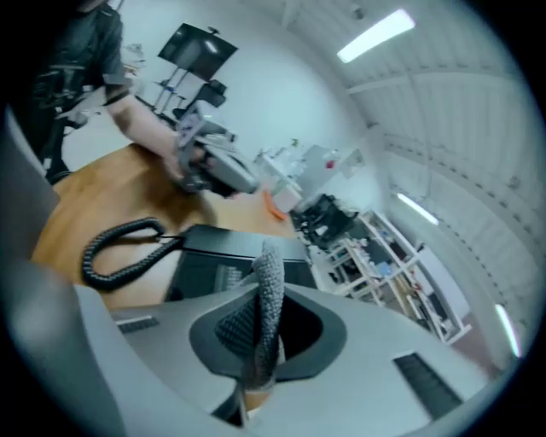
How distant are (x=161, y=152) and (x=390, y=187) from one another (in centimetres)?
454.5

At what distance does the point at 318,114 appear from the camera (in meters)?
1.95

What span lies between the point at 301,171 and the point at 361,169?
203.5cm

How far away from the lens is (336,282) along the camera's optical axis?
2.57 m

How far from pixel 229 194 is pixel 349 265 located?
3.75 m

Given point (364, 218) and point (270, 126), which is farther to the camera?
point (364, 218)

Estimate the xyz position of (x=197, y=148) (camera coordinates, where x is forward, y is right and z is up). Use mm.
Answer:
(183, -126, 117)

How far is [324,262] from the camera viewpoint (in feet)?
9.64

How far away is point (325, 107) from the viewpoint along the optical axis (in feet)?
6.12

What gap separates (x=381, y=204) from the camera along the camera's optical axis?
3.21m

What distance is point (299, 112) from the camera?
1.92m

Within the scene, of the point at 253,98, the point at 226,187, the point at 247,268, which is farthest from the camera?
the point at 253,98

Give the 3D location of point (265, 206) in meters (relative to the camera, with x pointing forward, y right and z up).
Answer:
(0.498, -0.026, 0.040)

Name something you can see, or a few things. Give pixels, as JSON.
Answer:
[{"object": "grey knitted cloth", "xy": [270, 286]}]

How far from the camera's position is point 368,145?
2247 mm

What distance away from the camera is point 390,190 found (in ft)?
9.66

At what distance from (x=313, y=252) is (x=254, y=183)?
2618mm

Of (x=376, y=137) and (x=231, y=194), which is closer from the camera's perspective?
(x=231, y=194)
